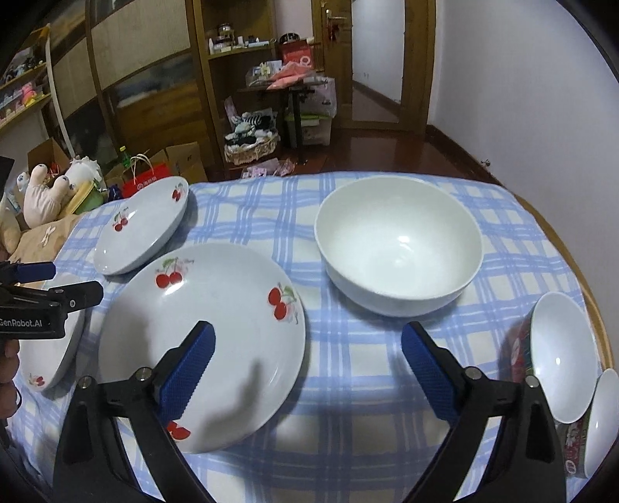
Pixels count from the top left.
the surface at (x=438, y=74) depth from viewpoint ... 1.239 m.
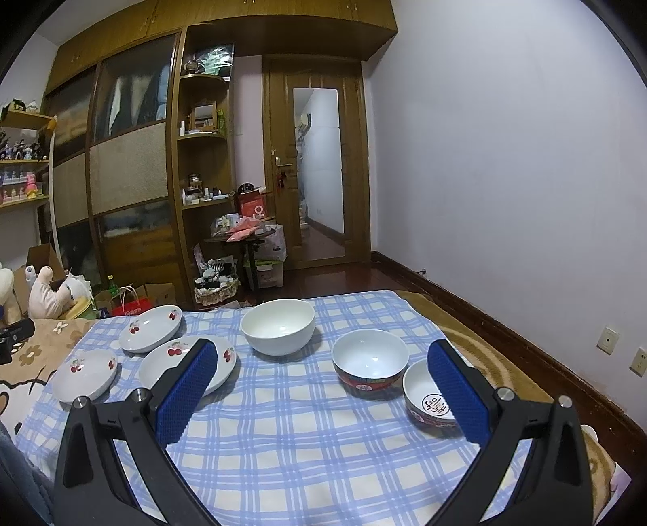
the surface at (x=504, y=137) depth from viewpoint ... 0.807 m.
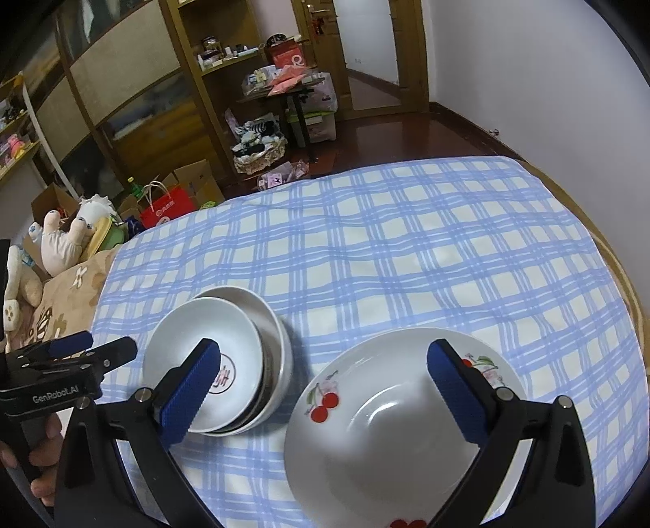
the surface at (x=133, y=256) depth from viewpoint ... 0.396 m.
